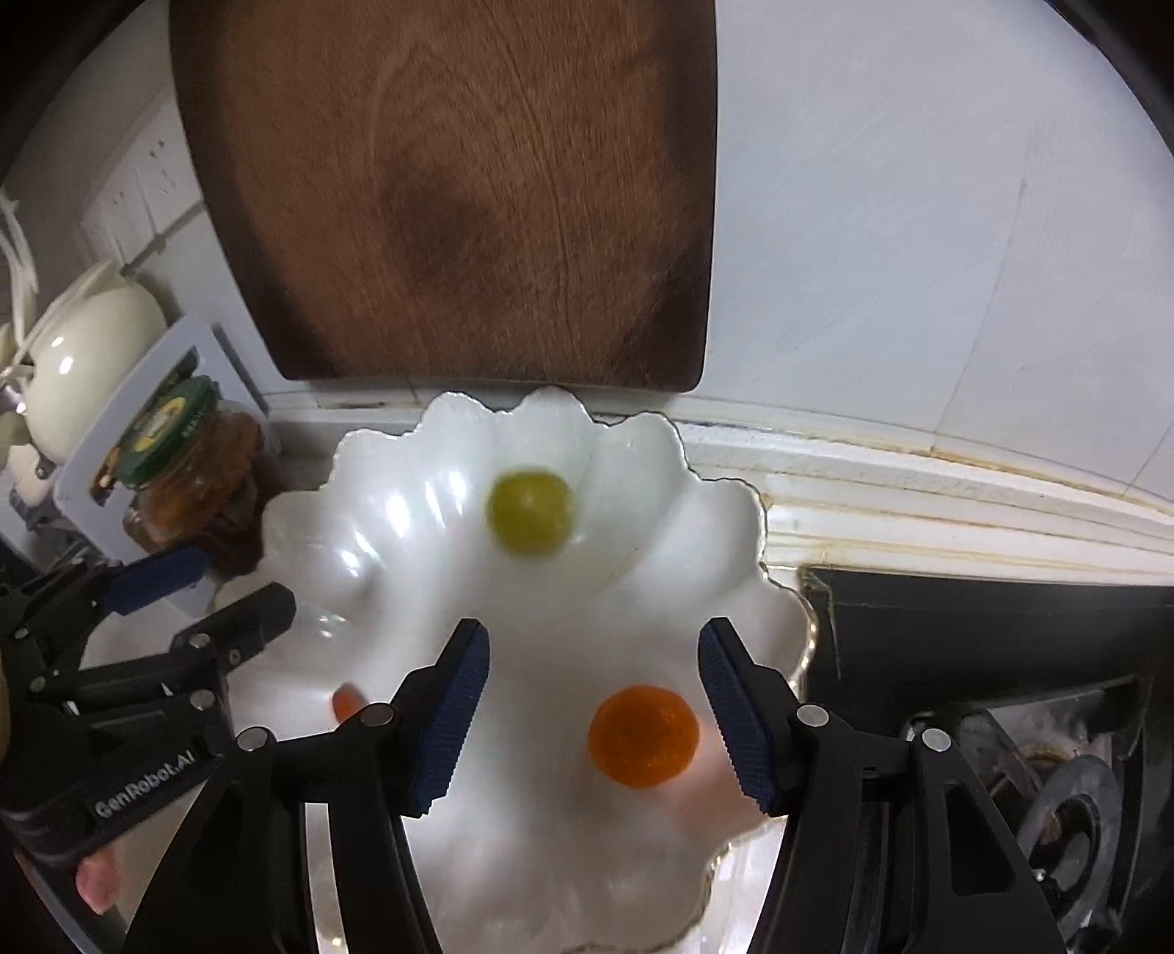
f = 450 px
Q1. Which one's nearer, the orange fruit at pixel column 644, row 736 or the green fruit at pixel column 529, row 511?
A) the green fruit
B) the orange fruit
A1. B

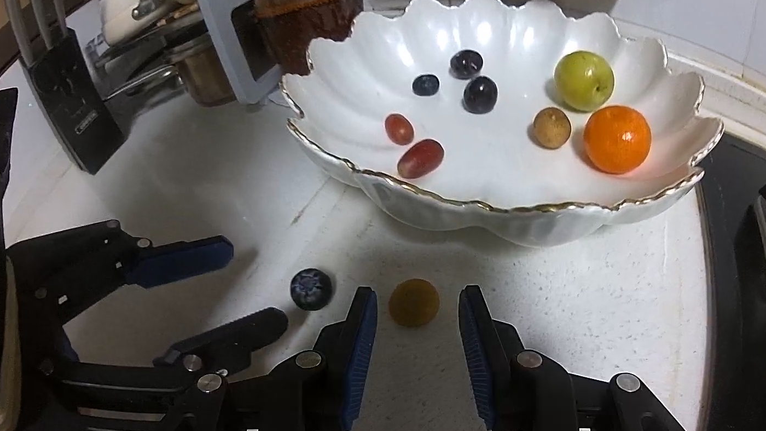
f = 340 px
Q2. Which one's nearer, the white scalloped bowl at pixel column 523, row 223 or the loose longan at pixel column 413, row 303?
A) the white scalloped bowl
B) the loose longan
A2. A

